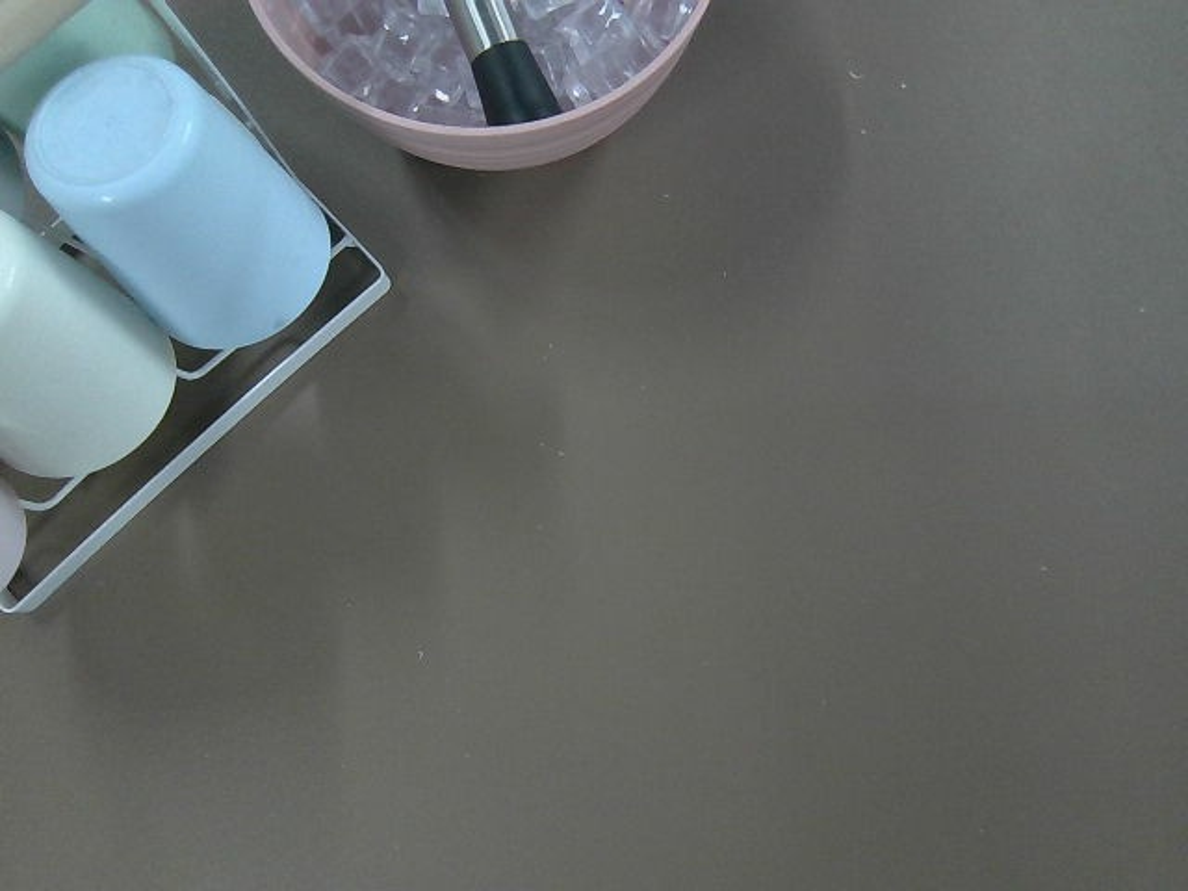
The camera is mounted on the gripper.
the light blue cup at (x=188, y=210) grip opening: 6.1 centimeters
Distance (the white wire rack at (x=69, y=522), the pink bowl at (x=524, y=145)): 26.6 centimeters
